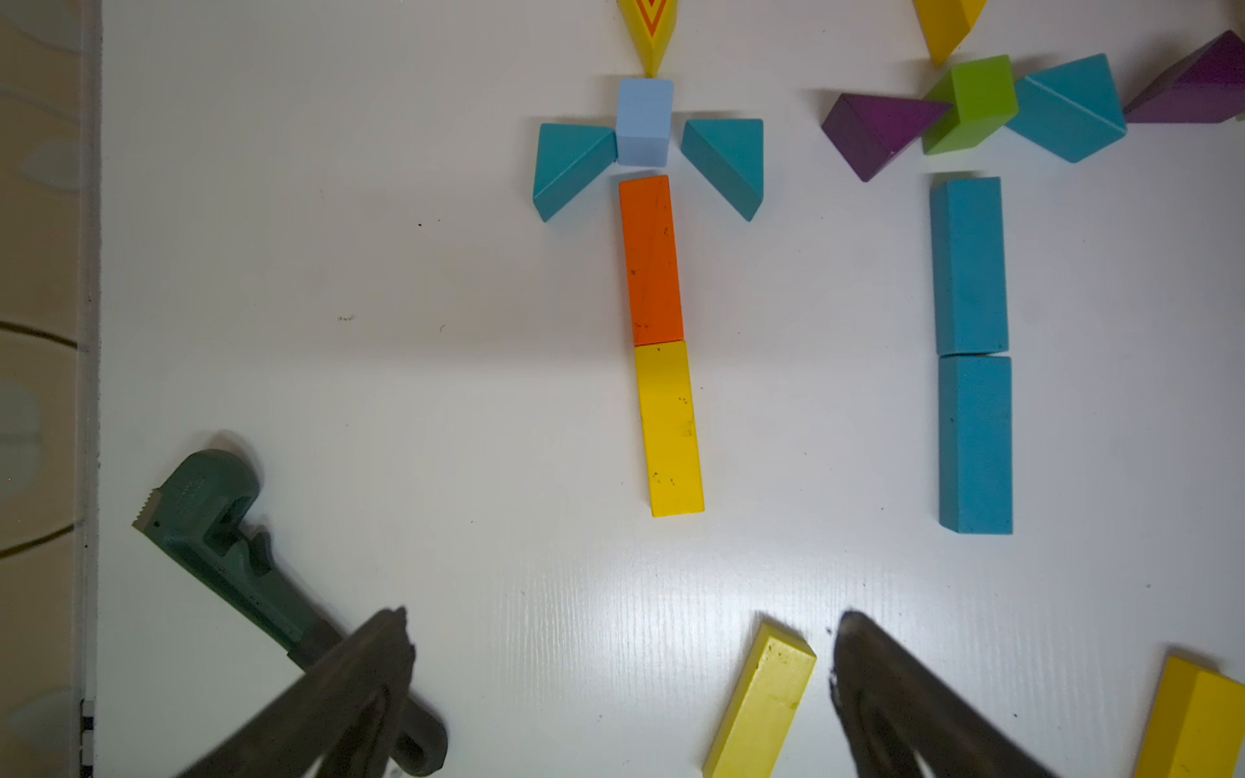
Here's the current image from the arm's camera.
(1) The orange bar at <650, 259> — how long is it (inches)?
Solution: It comes to about 3.5 inches.
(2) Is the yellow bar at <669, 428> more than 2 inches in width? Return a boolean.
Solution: False
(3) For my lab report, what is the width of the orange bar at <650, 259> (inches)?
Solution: 1.1 inches, roughly.
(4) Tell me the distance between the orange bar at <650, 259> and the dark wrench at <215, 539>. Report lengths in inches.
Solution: Best guess: 11.6 inches.
